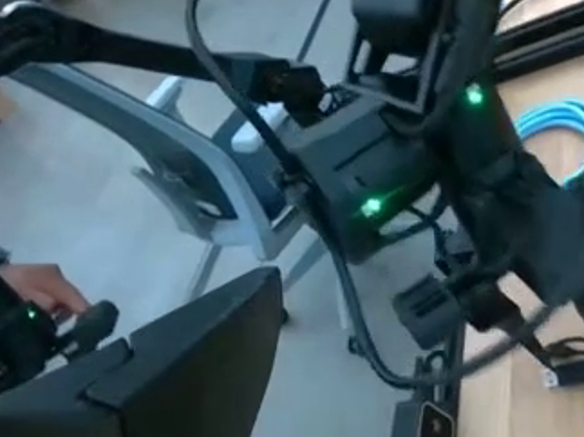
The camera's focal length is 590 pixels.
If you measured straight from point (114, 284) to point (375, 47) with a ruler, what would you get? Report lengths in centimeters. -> approx 287.4 centimeters
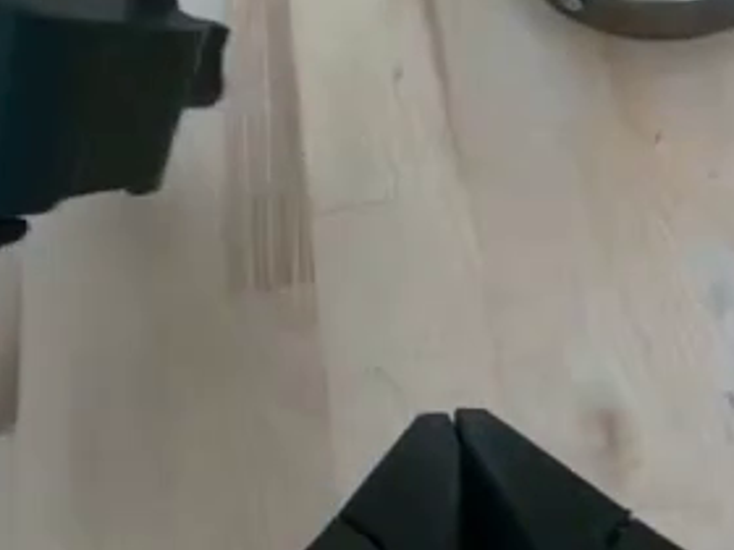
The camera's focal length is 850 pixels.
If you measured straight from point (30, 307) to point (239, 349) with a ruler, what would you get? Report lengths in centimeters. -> approx 7.1 centimeters
